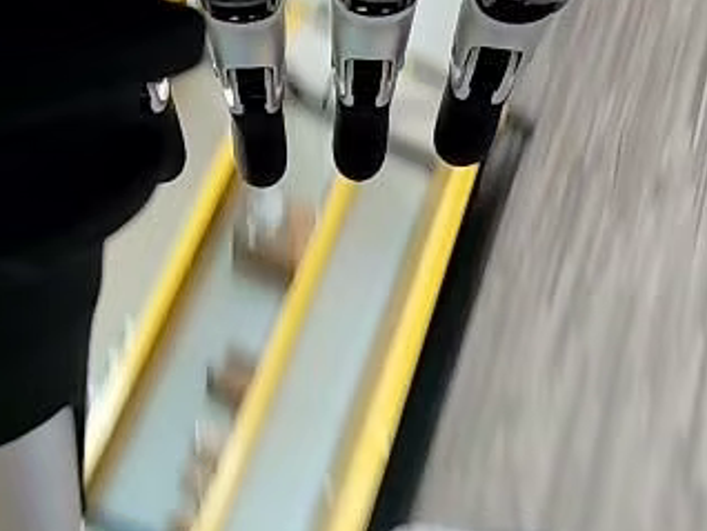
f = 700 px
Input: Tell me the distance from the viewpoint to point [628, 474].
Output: Looks like 915 mm.
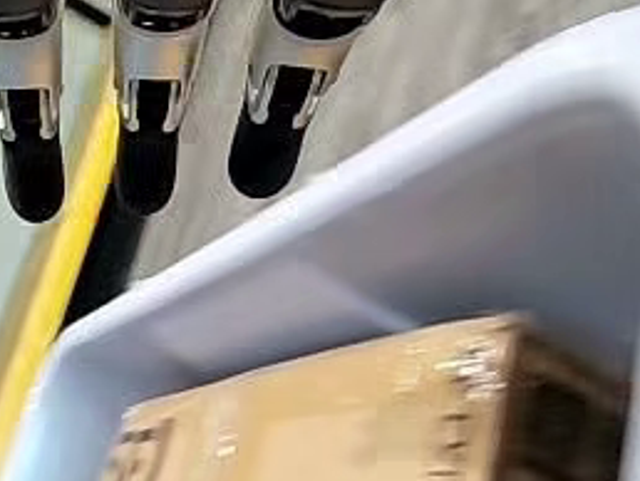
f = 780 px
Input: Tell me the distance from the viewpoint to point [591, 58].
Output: Looks like 154 mm.
